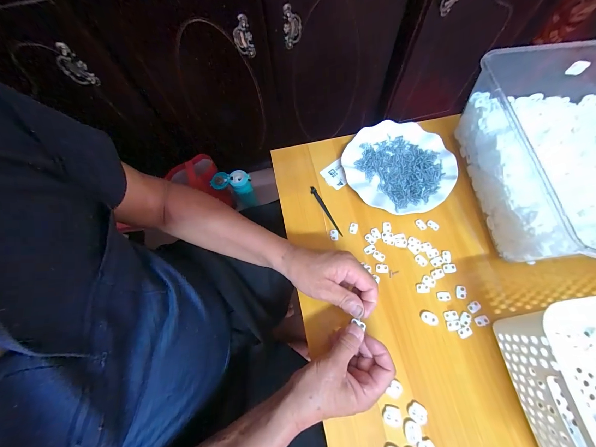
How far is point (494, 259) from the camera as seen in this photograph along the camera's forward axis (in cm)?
39.0

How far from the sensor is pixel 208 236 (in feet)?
1.21

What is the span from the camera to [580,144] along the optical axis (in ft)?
1.31

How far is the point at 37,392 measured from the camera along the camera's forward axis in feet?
0.54

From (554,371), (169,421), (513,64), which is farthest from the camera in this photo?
(513,64)

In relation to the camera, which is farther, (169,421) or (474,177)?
(474,177)

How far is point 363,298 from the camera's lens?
316 millimetres

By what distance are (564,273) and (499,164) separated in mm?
196

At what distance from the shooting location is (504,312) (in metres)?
0.36

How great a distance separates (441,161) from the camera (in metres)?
0.44

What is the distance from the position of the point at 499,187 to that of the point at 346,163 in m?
0.23

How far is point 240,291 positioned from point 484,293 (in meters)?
0.39

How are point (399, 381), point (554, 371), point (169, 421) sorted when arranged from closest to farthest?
point (554, 371) → point (169, 421) → point (399, 381)

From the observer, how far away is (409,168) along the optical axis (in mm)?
444

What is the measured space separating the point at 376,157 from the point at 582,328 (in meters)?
0.38

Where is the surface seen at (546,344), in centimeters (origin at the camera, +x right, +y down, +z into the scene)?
(25.8, 12.5, 26.1)

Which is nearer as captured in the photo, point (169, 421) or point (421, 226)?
point (169, 421)

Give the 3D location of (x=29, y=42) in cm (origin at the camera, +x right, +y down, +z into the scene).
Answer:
(-47.5, -32.1, 44.5)

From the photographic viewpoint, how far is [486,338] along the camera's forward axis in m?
0.35

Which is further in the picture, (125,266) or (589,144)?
(589,144)

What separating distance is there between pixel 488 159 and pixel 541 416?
0.33 m

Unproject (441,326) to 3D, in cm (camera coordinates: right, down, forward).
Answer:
(20.3, 14.6, 35.7)

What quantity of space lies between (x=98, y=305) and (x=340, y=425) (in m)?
0.32
